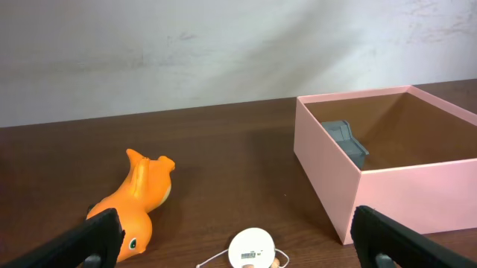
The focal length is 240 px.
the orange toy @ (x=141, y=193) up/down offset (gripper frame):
down: 11.2cm
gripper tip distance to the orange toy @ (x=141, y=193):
21.7cm
